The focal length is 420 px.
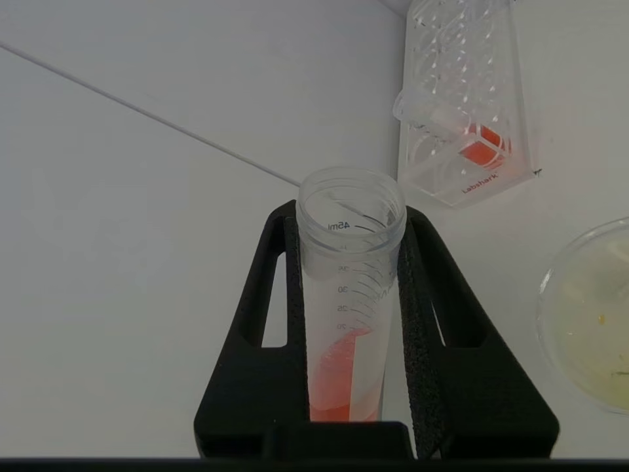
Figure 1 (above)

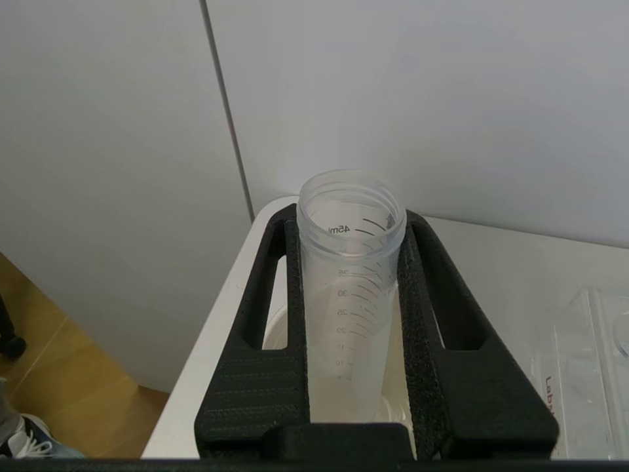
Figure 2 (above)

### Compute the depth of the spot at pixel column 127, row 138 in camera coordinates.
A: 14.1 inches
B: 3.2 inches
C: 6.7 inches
A

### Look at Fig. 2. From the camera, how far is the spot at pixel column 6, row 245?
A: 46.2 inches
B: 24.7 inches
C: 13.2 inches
B

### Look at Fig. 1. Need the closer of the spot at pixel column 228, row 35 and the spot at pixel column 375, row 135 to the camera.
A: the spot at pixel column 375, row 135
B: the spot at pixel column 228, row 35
B

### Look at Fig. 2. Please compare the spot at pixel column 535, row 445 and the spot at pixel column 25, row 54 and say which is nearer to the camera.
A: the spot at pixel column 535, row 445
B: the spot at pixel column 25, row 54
A

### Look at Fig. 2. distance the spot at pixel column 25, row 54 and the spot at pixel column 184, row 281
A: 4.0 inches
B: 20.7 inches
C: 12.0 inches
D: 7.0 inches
C

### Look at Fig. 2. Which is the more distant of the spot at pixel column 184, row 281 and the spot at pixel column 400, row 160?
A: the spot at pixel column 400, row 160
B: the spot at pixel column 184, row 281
B

